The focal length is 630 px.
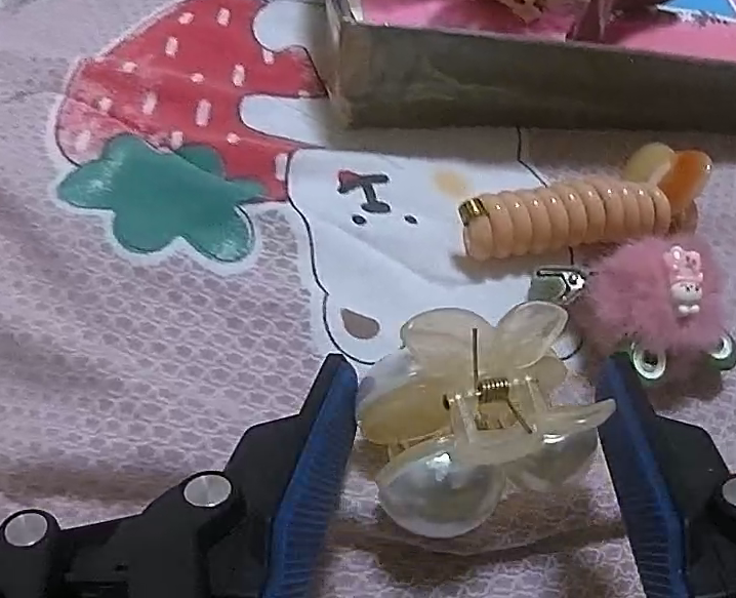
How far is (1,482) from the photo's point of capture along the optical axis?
0.125 m

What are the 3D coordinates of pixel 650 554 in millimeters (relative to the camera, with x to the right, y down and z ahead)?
(38, 37, 77)

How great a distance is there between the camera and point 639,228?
16.5 centimetres

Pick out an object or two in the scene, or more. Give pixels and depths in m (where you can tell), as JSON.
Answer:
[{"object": "pink fluffy clip", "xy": [659, 293], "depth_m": 0.137}, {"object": "orange spiral hair tie", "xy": [567, 212]}, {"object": "grey box", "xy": [576, 89], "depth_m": 0.179}]

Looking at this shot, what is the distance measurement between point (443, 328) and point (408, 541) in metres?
0.048

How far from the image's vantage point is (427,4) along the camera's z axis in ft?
0.716

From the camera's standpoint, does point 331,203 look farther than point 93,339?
Yes

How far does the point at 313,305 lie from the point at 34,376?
2.82 inches

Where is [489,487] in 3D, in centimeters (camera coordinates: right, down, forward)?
(2.1, 3.4, 10.9)

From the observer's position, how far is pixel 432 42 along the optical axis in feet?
0.529

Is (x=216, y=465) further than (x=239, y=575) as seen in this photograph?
Yes

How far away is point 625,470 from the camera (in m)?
0.093

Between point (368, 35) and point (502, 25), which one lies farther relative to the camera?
point (502, 25)

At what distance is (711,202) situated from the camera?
0.183 m

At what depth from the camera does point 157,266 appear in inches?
6.00

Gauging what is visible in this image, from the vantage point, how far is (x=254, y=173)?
0.564ft

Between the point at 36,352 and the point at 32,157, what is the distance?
2.44 inches

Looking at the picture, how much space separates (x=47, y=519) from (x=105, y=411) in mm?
57
